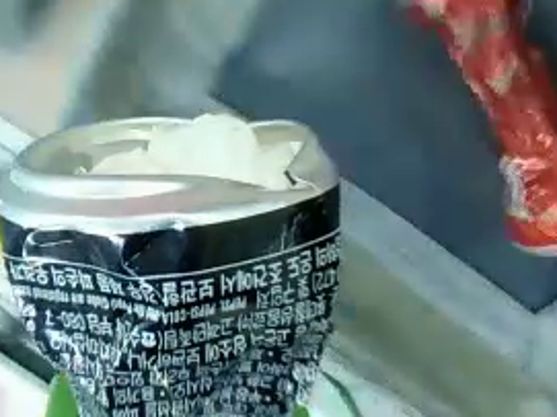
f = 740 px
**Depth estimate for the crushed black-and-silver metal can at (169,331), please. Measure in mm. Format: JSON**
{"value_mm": 111}

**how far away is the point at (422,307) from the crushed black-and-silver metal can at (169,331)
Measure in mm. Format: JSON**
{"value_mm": 272}

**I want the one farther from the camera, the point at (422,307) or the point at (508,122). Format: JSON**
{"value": "point at (422,307)"}

